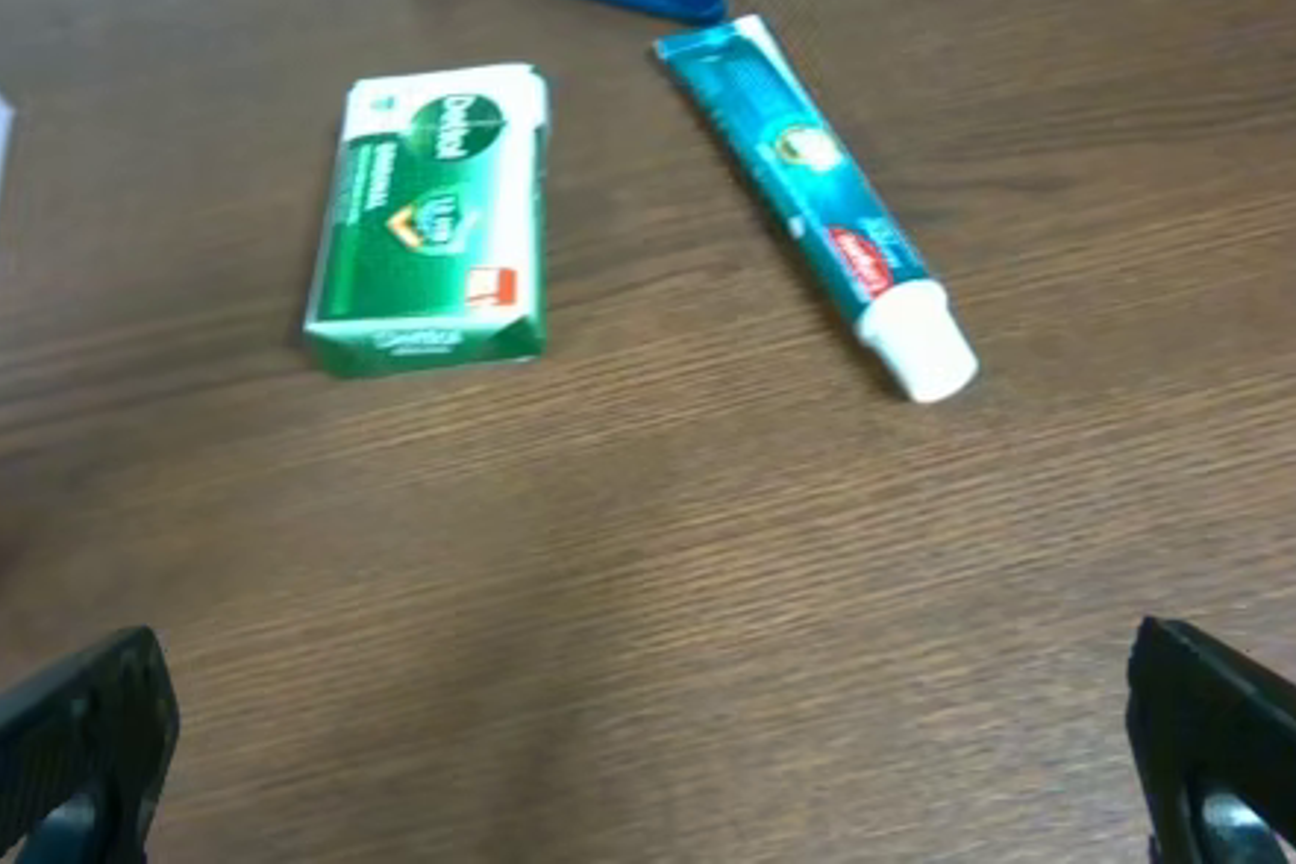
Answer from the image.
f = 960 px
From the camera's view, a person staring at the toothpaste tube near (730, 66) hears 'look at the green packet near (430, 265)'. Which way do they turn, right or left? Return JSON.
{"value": "left"}
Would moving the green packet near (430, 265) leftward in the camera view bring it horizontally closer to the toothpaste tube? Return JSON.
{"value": "no"}
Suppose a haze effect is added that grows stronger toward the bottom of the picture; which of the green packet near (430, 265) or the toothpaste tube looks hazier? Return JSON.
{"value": "the green packet"}
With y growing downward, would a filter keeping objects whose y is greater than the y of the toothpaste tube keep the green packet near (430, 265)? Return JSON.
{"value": "yes"}
